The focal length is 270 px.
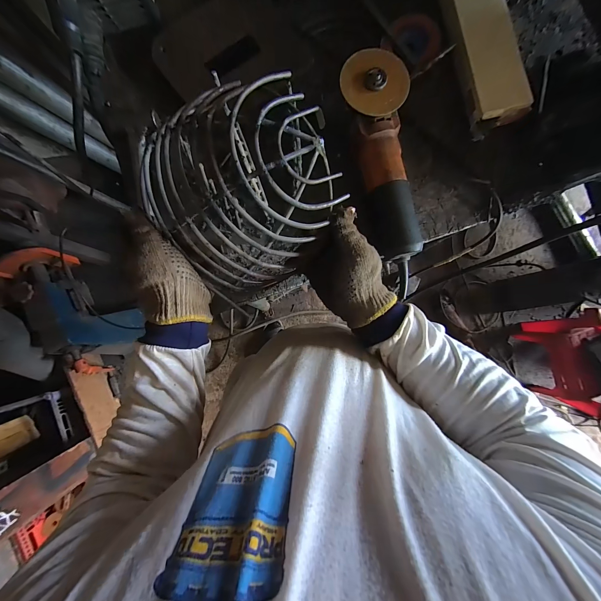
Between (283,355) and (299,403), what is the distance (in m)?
0.085

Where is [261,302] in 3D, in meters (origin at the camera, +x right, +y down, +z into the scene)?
(-0.155, 0.009, 1.068)

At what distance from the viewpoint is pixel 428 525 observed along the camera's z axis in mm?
155

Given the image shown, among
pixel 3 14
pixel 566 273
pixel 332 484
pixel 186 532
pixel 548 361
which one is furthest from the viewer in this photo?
pixel 566 273

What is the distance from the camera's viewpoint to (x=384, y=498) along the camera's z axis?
0.174 m

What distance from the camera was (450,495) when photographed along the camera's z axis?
0.562 ft

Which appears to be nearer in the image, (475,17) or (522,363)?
(475,17)

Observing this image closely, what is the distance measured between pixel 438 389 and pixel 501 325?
1293mm

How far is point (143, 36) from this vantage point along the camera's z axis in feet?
1.432

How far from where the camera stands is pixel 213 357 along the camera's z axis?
1.288 meters

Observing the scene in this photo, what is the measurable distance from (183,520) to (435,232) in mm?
473

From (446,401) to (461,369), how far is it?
38mm

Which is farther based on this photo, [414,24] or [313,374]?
[414,24]

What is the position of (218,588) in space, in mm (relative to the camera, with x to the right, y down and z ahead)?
(-40, 140, 130)

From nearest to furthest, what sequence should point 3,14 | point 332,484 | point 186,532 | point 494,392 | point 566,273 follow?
point 186,532
point 332,484
point 494,392
point 3,14
point 566,273

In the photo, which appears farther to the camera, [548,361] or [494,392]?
[548,361]

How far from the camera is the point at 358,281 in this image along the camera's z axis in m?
0.291

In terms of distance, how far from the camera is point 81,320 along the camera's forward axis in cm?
96.3

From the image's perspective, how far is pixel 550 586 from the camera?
0.131 m

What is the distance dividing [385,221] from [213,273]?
10.38 inches

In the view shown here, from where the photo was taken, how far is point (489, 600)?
0.127 meters

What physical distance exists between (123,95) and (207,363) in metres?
1.067

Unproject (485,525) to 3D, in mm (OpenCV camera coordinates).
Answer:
(108, 131, 156)
